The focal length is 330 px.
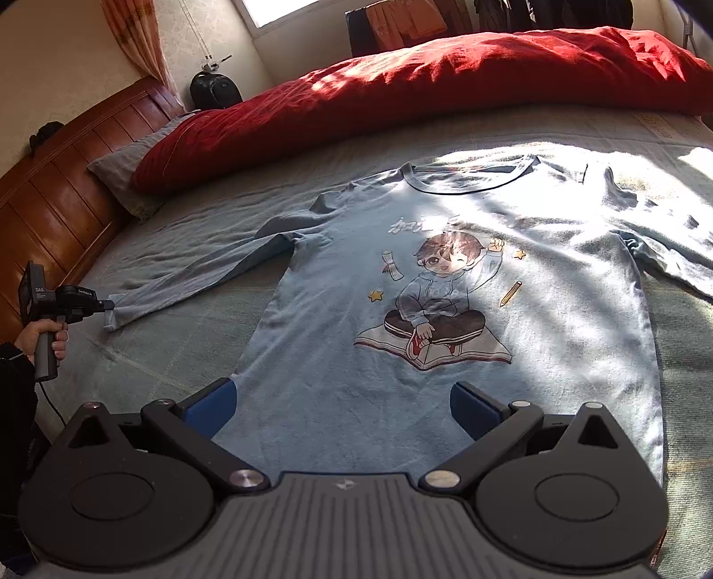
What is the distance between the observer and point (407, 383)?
0.784ft

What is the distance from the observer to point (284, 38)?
6.117ft

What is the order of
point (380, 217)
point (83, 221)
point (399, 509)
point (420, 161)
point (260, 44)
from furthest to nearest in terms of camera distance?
point (260, 44)
point (83, 221)
point (420, 161)
point (380, 217)
point (399, 509)

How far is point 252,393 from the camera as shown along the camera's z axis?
28.6 cm

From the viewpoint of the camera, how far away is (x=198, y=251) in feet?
1.897

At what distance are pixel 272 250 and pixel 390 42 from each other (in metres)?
1.583

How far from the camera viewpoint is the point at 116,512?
0.039m

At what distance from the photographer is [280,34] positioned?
1843mm

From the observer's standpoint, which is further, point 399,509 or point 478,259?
point 478,259

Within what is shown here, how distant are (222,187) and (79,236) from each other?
713 millimetres

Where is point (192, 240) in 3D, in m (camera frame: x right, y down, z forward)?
(-0.317, -0.138, 0.635)

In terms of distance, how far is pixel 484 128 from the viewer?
1.626ft

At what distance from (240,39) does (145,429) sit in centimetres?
278.1

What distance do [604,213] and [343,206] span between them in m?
0.341

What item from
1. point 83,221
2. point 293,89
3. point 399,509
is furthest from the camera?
point 83,221

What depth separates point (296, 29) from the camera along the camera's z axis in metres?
1.785

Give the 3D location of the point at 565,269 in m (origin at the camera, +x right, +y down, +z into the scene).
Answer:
(0.188, -0.031, 0.237)

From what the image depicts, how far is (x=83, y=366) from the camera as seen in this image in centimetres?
47.1

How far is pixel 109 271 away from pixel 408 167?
2.809 ft

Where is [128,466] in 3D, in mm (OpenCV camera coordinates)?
(-44, 33, 52)

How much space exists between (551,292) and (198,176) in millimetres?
981

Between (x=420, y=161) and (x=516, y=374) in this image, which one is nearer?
(x=516, y=374)

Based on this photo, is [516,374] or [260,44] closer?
[516,374]
